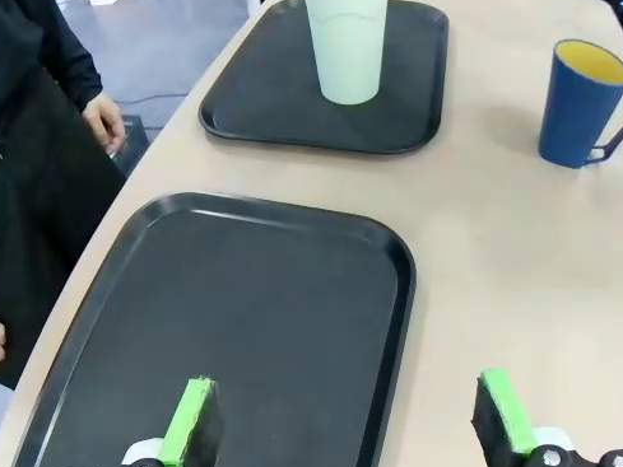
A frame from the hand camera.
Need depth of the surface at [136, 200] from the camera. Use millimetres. 449 millimetres.
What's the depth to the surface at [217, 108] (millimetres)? 520 millimetres.
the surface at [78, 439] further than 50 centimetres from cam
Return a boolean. False
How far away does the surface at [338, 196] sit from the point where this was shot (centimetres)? 42.5 centimetres.
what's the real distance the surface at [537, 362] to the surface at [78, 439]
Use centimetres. 36.0 centimetres.
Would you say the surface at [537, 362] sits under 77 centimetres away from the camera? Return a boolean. True
